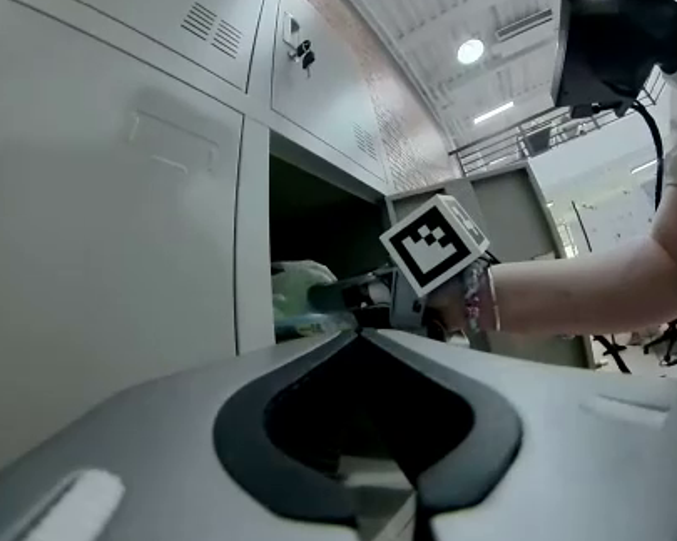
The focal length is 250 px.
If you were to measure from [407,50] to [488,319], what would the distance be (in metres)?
5.138

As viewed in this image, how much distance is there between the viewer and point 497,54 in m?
3.230

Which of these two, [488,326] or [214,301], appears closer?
[214,301]

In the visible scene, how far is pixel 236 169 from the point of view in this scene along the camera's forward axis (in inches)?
7.24

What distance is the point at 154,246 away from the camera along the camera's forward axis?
0.420 ft

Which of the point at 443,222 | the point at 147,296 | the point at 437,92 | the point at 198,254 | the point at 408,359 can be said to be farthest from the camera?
the point at 437,92

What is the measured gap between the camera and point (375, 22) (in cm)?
268.9

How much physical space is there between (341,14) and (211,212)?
3.127 m

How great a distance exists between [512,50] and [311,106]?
5982 millimetres

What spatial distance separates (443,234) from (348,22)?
3.105 meters

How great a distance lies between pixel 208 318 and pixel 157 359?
3.8 cm

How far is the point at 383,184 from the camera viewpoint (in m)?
0.416

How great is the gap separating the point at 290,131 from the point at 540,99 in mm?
6724

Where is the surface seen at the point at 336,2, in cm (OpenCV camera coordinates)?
(-6.1, -293.7, 181.9)

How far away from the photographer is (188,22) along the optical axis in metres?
0.148

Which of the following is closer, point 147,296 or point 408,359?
point 408,359

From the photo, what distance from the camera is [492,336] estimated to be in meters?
0.331

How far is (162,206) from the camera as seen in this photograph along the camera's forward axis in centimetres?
13.4

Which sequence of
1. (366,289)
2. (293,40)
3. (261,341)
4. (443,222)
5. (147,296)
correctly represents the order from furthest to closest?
(293,40), (366,289), (443,222), (261,341), (147,296)

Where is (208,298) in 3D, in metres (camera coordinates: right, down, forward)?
(-0.080, 0.019, 0.150)

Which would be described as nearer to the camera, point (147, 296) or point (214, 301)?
point (147, 296)

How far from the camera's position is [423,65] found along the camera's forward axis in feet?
11.879

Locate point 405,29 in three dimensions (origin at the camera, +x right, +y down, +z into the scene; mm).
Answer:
(1119, -4016, 2935)
